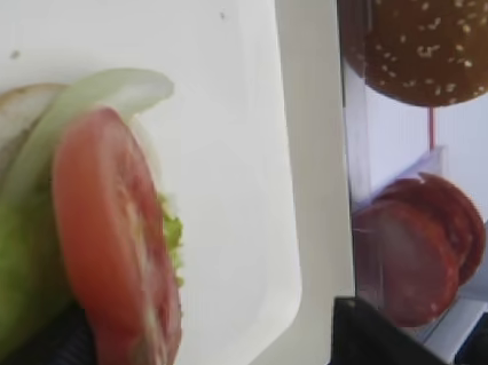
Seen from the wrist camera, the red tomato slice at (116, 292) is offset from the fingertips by 20 mm left.
